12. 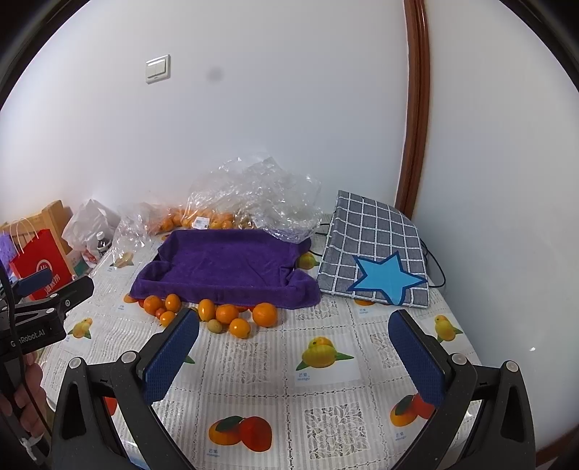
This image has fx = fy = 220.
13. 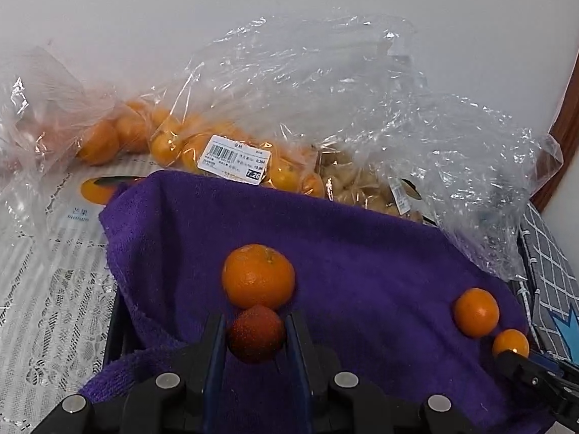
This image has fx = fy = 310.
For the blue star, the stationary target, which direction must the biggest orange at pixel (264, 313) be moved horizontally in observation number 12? Right.
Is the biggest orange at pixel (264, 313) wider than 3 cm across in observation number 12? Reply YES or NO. YES.
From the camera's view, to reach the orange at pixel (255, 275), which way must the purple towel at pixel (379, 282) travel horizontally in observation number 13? Left.
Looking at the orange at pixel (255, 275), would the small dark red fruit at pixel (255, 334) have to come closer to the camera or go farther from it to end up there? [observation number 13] Farther.
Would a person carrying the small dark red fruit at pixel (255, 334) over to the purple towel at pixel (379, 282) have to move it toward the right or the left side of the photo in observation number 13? Right.
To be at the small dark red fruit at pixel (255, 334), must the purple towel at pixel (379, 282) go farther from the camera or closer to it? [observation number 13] Closer.
